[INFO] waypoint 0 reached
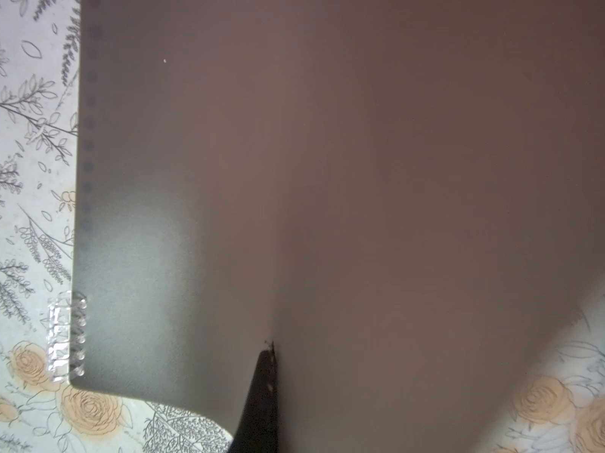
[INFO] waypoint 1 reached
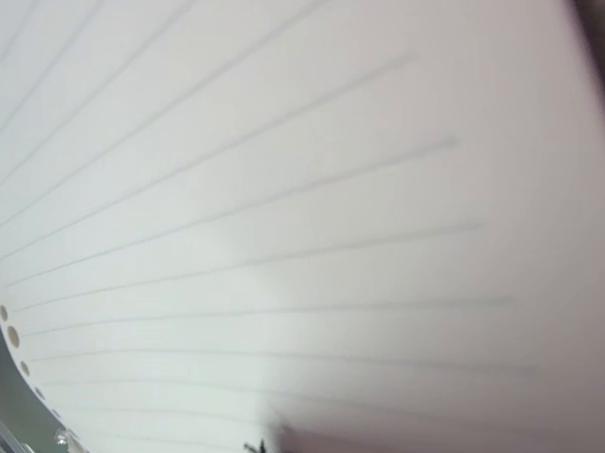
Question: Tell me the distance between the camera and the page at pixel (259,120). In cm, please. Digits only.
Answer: 5.8

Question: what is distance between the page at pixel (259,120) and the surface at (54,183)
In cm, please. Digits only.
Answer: 5.4

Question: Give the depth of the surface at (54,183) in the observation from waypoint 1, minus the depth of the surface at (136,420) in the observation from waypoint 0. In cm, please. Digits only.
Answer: -4.9

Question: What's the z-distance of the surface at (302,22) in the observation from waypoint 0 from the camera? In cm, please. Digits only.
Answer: 9.8

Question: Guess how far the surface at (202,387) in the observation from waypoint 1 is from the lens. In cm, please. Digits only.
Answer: 10.4

